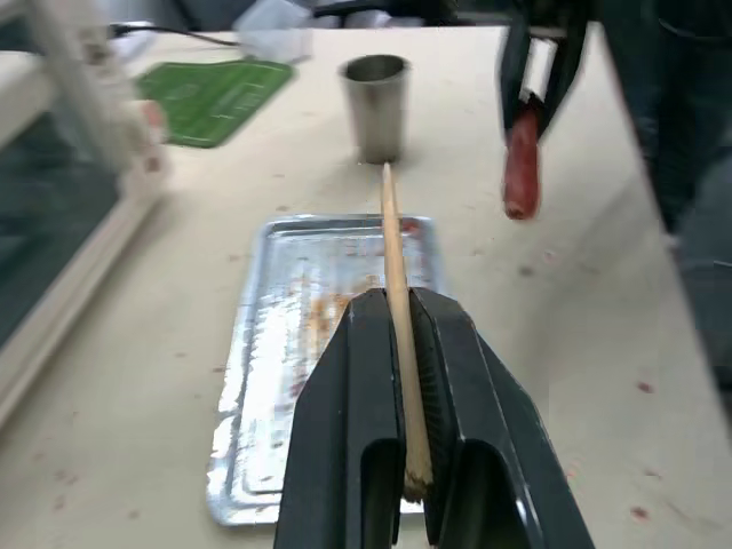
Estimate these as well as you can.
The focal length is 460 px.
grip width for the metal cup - 5.1 cm
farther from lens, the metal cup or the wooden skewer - the metal cup
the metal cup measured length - 9.8 cm
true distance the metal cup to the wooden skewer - 32.8 cm
